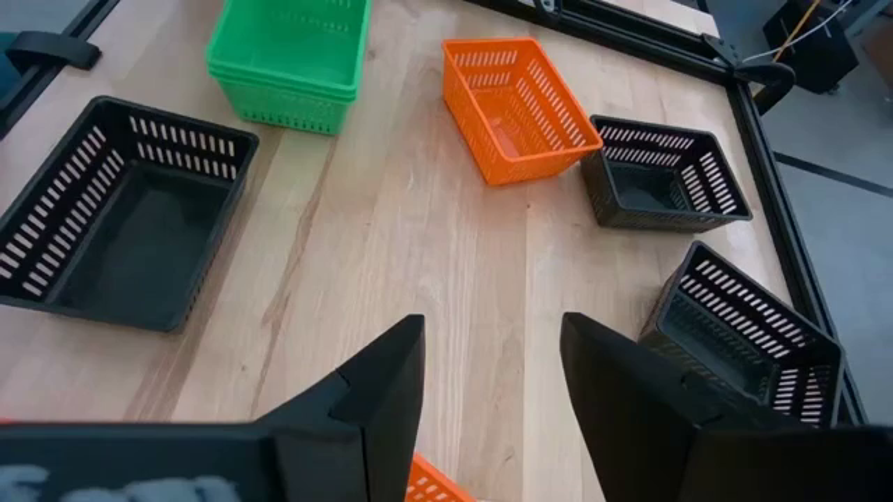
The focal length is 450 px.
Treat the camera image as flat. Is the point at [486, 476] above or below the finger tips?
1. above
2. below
2
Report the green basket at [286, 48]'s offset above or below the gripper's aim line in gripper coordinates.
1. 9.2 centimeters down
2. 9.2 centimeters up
2
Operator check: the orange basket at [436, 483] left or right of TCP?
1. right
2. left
2
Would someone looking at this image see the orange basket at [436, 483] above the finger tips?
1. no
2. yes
1
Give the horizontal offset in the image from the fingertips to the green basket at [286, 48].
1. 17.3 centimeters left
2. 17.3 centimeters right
1
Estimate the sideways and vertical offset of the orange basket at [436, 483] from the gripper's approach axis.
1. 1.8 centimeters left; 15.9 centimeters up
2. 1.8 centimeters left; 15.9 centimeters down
2
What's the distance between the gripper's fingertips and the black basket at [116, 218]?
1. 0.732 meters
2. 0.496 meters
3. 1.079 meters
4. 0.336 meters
4
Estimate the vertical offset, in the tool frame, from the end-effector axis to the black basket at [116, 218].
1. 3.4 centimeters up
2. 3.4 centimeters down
2
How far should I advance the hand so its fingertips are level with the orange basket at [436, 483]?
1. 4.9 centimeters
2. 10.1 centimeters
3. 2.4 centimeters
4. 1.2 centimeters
2
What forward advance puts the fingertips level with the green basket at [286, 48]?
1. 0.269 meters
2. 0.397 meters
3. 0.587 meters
2
